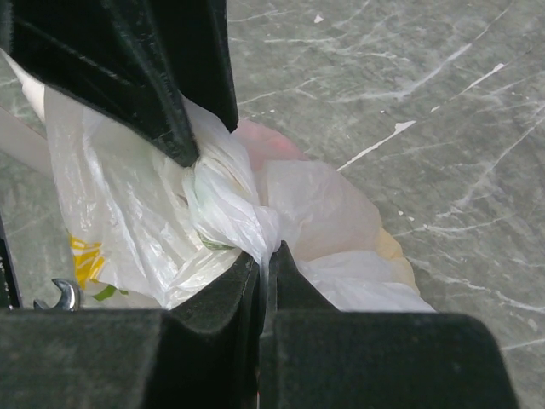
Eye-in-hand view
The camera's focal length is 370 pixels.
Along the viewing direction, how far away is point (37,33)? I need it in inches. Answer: 5.3 in
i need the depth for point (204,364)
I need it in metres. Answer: 0.048 m
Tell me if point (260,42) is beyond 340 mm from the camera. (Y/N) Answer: Y
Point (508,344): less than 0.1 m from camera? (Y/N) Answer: N
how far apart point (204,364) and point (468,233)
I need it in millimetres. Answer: 320 mm
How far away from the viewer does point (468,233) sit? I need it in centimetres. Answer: 31.3 cm
